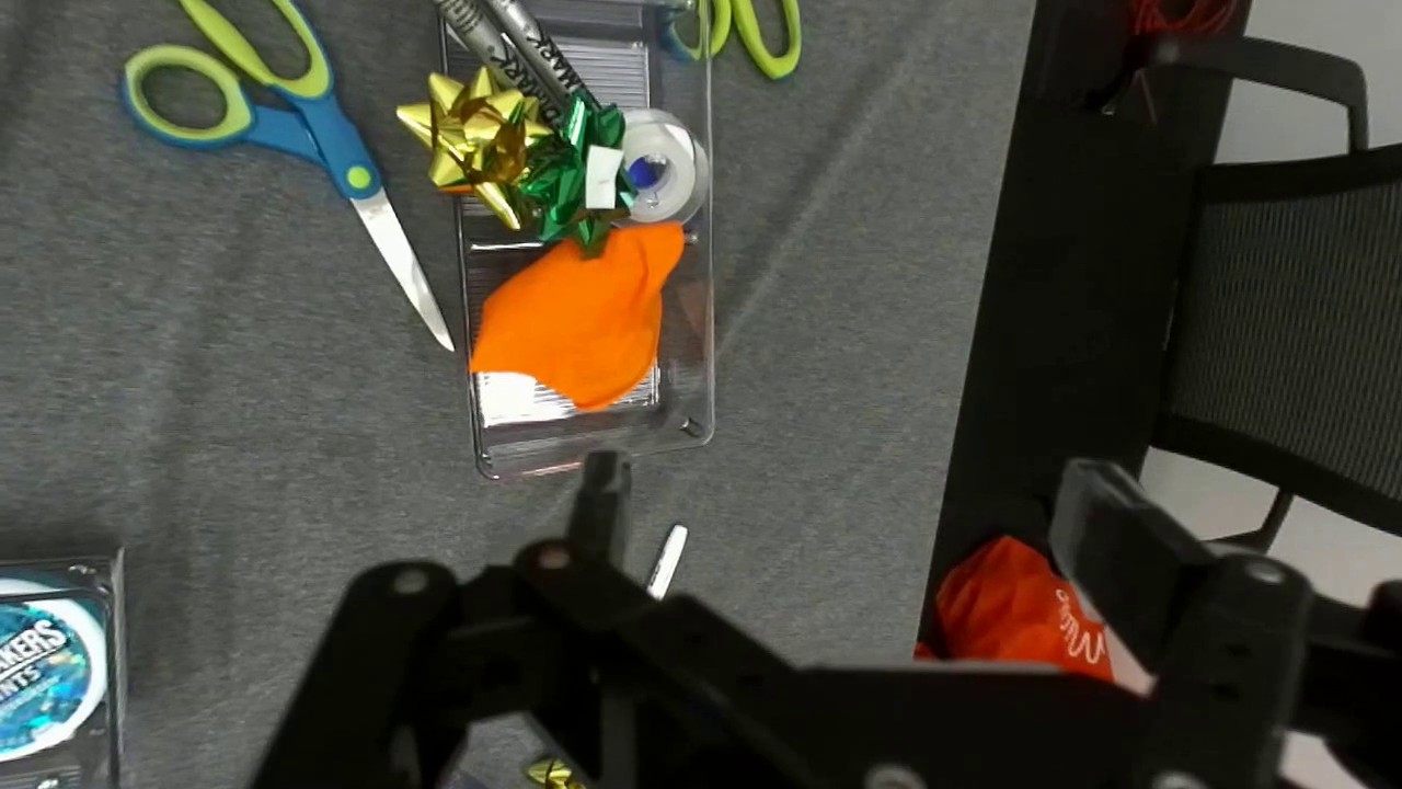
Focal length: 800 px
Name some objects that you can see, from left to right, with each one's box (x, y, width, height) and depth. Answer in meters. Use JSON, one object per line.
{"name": "clear plastic container", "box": [0, 539, 127, 250], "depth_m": 0.332}
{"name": "green and blue scissors", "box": [120, 0, 333, 350], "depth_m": 0.369}
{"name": "gold gift bow", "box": [397, 68, 156, 162], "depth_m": 0.328}
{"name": "clear plastic tray", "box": [443, 0, 271, 479], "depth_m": 0.449}
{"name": "orange cloth", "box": [470, 224, 215, 187], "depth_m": 0.390}
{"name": "green gift bow", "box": [519, 93, 117, 166], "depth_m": 0.330}
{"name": "clear tape roll", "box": [622, 108, 89, 116], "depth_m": 0.391}
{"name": "orange cloth", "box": [935, 537, 178, 144], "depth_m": 1.420}
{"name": "black mesh chair", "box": [1123, 36, 279, 515], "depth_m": 0.919}

